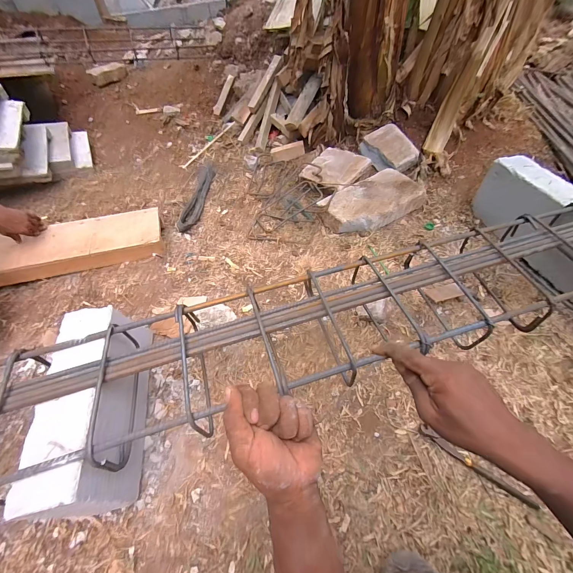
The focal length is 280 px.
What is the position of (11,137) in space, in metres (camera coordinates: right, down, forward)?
(-1.119, -0.606, 1.146)

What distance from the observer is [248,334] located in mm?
534

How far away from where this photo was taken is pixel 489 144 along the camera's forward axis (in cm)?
126.2

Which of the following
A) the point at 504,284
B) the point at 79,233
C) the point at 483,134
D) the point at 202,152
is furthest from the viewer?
the point at 202,152

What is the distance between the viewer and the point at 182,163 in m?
1.43

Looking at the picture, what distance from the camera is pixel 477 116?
1.27m

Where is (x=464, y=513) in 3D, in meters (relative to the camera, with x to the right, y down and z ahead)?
(0.335, 0.427, 0.530)

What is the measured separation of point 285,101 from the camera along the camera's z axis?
1484 millimetres

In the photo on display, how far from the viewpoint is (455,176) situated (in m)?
1.17

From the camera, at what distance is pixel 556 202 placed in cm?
76.3

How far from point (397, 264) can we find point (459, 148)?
736mm

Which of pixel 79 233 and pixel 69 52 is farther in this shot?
pixel 69 52

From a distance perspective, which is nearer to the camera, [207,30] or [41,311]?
[41,311]

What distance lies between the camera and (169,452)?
60.9 cm

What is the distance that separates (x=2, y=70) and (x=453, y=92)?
6.341 feet

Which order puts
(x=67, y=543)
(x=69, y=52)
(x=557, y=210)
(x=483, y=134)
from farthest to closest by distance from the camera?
(x=69, y=52) > (x=483, y=134) > (x=557, y=210) > (x=67, y=543)

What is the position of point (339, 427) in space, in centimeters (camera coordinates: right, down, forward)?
(11.9, 31.8, 63.4)

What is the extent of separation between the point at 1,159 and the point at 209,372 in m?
1.27

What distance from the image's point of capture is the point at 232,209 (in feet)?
3.80

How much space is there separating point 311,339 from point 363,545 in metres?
0.42

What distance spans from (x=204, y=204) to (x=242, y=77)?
105.1 cm

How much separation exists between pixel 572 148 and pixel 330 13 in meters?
1.20

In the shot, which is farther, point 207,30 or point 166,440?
point 207,30
